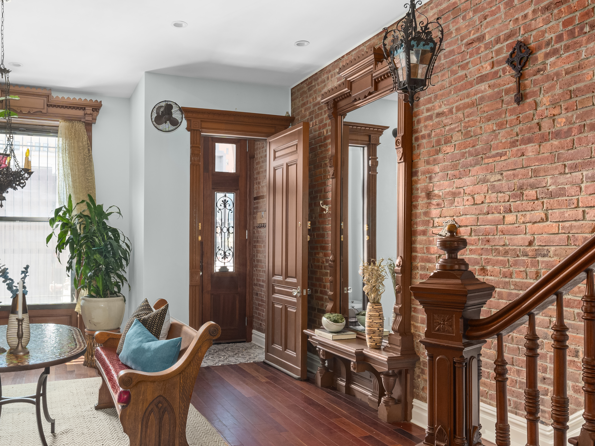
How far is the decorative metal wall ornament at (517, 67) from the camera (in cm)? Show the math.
Edges: (527, 46), (515, 103)
Physical span ≈ 35.2 cm
Apparent span = √((527 − 515)² + (103 − 46)²) = 58 px
Focal length ≈ 490 px
Distance from the camera = focal length × physical span ÷ apparent span = 490 × 35.2 ÷ 58 = 297.4 cm
